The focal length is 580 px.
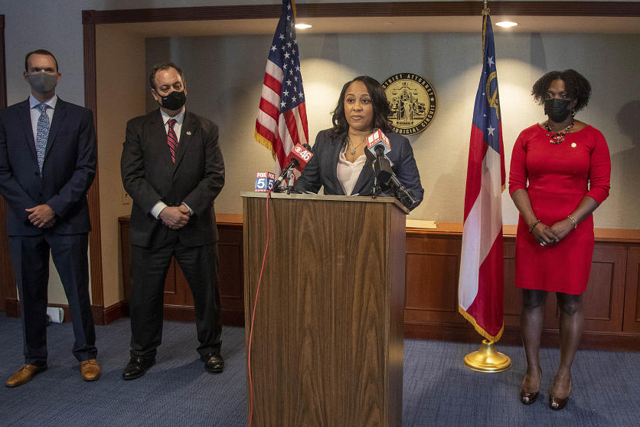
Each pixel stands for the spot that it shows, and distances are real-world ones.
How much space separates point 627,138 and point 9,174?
4.20 m

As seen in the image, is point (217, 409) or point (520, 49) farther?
point (520, 49)

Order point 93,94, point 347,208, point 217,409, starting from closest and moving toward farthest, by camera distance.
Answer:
point 347,208, point 217,409, point 93,94

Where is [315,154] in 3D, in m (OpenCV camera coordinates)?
(-0.02, -0.27, 2.69)

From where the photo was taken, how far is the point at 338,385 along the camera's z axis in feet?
6.88

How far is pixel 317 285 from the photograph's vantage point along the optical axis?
2070 millimetres

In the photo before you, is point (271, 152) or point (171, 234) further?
point (271, 152)

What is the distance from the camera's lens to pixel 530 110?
444cm

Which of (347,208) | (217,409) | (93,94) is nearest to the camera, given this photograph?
(347,208)

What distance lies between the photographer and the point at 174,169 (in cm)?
335

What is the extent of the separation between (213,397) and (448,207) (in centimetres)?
238

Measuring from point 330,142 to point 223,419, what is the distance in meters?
1.47

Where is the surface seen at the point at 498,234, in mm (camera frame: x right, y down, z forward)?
(1118, 129, 3653)

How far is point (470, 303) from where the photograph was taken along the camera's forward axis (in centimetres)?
370

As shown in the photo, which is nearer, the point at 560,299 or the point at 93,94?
the point at 560,299

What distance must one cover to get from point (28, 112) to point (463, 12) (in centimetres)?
277

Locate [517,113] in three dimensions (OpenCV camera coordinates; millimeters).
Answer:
(1507, -761, 4454)

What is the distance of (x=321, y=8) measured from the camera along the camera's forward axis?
13.0 ft

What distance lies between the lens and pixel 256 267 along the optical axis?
6.97 feet

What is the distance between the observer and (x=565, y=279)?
3067mm

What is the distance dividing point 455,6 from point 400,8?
0.36 meters

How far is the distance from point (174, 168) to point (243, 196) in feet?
4.53

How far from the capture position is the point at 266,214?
2065 mm
